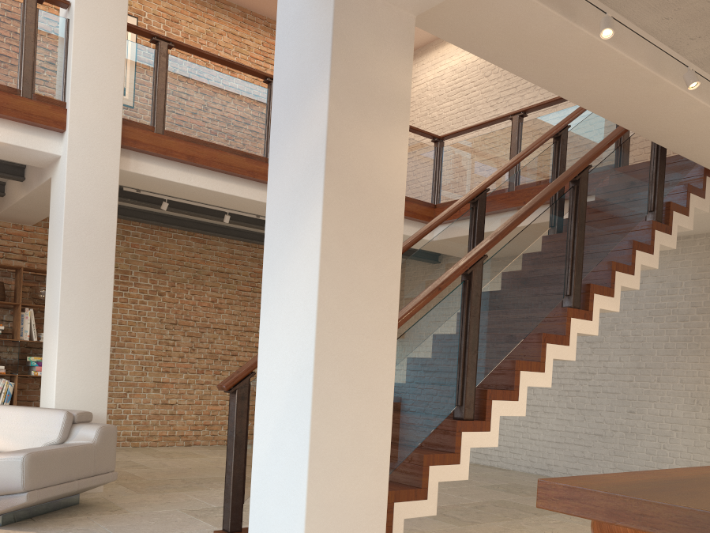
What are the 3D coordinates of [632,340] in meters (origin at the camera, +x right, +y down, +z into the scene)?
(3.19, 0.85, 7.96)

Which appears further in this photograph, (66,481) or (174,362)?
(174,362)

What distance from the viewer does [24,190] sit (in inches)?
276

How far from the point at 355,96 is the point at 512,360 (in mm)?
2044

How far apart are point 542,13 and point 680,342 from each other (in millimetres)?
5256

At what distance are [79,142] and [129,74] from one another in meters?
0.87

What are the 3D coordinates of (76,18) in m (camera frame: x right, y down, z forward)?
(-2.32, -2.02, 6.12)

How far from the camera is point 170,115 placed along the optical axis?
22.0 feet

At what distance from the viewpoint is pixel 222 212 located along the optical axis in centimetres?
843

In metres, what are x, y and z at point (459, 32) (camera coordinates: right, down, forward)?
(0.51, -1.13, 3.65)

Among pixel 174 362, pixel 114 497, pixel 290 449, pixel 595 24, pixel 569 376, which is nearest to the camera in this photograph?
pixel 290 449

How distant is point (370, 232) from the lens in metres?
3.01

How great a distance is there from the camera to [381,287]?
3027mm

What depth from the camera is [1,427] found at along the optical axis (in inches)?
202

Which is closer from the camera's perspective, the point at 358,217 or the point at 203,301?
the point at 358,217

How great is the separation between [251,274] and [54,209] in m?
4.48

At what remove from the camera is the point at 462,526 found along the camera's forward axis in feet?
17.1

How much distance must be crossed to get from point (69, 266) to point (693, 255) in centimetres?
629

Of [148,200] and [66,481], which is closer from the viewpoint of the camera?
[66,481]

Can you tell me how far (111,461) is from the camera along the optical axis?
17.1ft

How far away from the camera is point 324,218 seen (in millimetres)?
2866

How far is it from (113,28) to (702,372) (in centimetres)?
662

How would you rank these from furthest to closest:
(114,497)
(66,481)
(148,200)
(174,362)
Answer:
(174,362)
(148,200)
(114,497)
(66,481)
